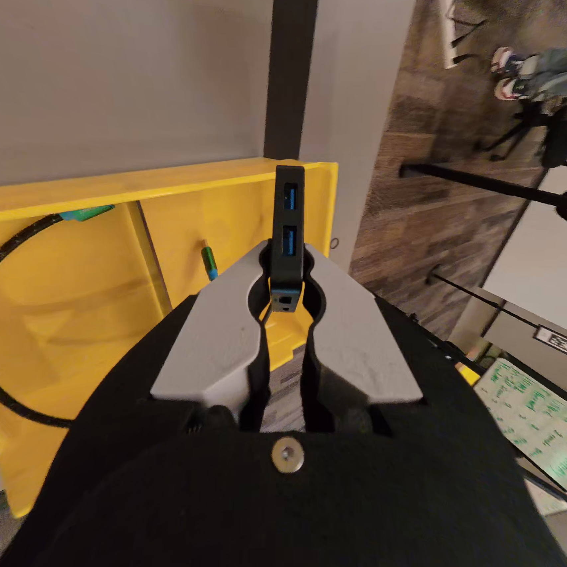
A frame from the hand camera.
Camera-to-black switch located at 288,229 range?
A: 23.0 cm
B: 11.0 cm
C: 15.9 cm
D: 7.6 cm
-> B
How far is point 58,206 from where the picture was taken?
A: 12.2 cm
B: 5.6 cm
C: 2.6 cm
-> A
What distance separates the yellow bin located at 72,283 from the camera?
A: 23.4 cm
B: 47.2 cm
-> A
